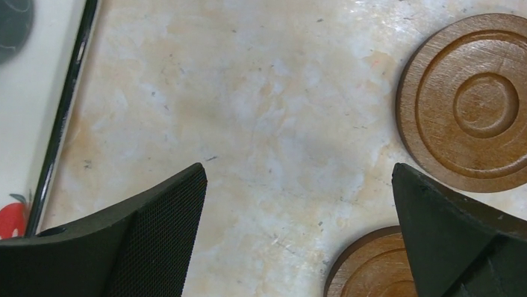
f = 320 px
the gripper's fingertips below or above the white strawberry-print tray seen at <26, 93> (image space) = Below.
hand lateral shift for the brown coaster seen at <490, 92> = Right: 0.119m.
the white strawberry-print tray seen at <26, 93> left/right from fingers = Left: 0.177m.
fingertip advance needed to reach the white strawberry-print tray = 0.070m.
